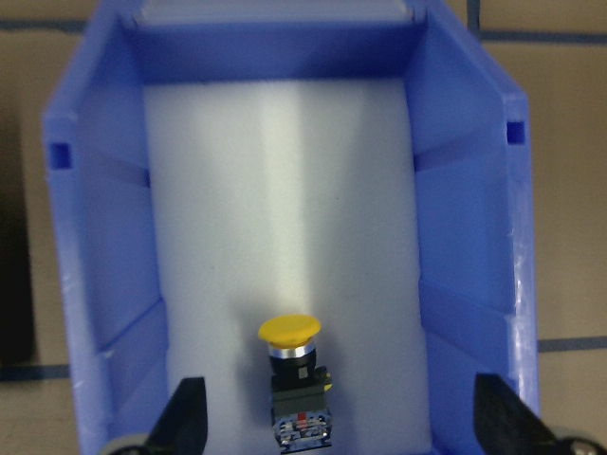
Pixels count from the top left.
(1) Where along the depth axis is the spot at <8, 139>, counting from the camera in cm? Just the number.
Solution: 30.4
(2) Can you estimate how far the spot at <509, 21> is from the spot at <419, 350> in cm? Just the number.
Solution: 25.7
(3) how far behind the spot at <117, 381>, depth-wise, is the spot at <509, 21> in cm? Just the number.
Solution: 14.4
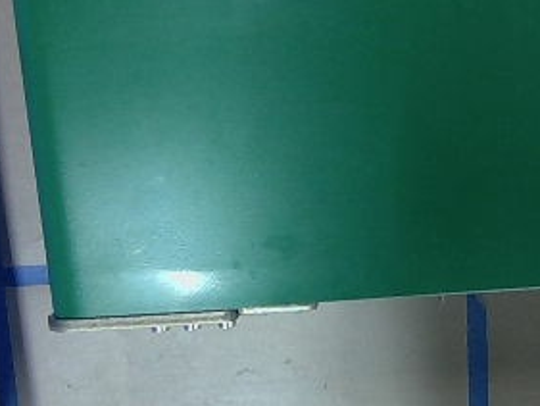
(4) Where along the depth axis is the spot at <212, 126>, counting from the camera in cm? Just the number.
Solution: 37.3
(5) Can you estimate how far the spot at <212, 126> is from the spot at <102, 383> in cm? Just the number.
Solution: 16.3
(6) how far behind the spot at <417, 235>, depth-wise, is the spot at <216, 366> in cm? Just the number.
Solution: 8.7
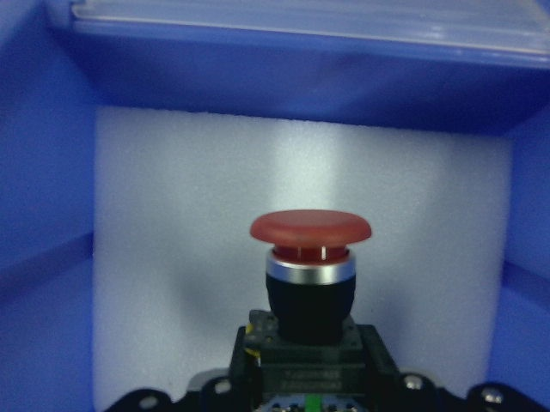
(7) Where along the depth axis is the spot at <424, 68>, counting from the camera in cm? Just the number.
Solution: 13.4
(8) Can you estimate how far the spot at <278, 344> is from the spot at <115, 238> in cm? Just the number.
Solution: 8.8
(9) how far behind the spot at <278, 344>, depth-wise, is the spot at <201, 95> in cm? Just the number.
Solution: 3.0
